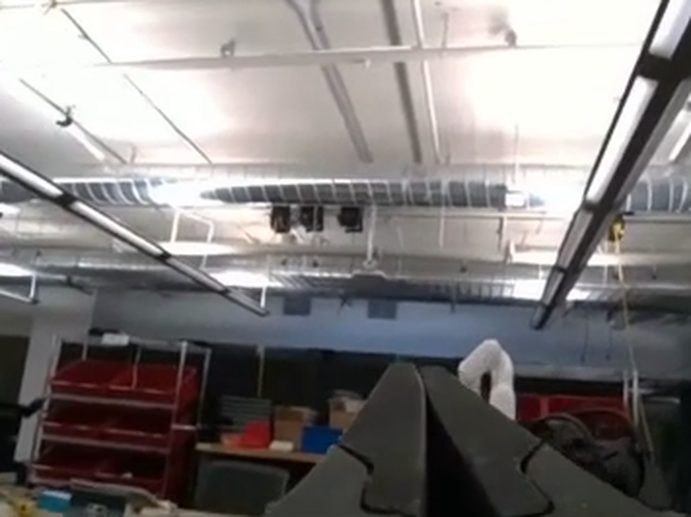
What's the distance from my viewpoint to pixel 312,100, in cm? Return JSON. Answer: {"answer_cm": 401.1}
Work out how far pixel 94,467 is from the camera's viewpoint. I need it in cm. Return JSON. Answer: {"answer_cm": 573.5}
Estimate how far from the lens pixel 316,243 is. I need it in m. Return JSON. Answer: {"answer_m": 5.536}
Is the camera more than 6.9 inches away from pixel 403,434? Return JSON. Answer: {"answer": false}
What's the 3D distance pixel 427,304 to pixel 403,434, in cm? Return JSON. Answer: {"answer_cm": 583.7}
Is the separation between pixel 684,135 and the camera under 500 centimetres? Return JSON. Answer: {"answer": true}
